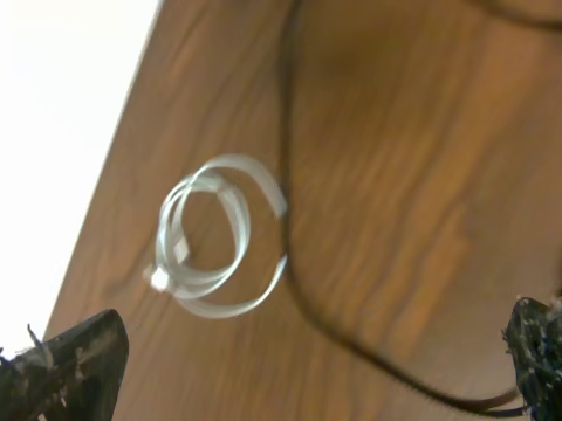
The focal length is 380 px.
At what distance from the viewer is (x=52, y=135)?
366 millimetres

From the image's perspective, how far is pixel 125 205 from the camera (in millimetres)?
401

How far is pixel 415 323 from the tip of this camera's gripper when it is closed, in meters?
0.190

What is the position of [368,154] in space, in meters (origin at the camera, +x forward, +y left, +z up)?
(0.278, -0.065, 0.041)

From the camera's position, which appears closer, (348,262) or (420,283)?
(420,283)

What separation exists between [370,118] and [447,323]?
15.4 cm

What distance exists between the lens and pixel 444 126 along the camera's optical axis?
0.253 metres

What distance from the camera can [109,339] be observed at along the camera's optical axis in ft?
0.298

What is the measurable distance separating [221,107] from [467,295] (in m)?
0.253

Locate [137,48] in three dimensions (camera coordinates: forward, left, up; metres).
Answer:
(0.391, 0.144, 0.164)

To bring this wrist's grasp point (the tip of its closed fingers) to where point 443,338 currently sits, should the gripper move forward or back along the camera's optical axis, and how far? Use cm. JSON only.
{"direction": "forward", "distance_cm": 15.4}

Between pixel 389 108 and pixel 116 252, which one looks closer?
pixel 389 108

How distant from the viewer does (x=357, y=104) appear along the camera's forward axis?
28.4cm

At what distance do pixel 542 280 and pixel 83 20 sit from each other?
411 mm

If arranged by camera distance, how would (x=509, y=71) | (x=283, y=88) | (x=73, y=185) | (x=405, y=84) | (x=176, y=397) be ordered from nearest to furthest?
1. (x=509, y=71)
2. (x=405, y=84)
3. (x=283, y=88)
4. (x=176, y=397)
5. (x=73, y=185)

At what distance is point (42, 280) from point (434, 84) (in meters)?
0.434

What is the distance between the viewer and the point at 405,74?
0.267 m

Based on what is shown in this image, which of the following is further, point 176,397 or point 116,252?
point 116,252

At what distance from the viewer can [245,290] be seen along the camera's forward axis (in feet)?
1.072

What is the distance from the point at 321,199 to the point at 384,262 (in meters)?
0.068

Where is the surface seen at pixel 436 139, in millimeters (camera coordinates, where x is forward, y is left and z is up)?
(255, -107, 49)

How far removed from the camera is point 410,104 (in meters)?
0.265

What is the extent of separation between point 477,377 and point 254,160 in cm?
23.1

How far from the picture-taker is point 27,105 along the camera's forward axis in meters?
0.339

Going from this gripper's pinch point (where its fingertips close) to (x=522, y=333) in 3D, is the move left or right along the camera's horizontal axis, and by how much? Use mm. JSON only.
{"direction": "right", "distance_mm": 49}

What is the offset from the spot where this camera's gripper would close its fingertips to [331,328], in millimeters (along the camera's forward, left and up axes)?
(193, -33, -55)

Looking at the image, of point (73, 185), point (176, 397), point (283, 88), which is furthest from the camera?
point (73, 185)
